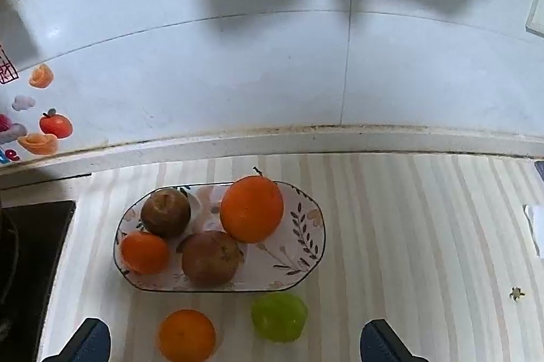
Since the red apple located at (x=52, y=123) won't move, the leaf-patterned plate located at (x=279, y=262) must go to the left in the image to meet it.
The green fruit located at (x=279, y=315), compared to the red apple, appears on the right side in the image.
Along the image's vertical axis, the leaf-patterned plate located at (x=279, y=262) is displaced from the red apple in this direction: down.
